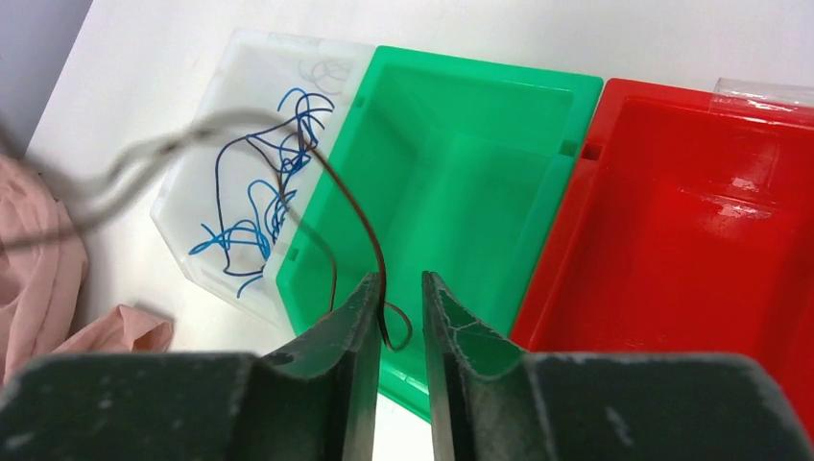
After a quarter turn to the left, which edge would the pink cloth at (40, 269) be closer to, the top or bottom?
bottom

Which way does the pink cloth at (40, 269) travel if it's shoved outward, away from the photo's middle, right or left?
left

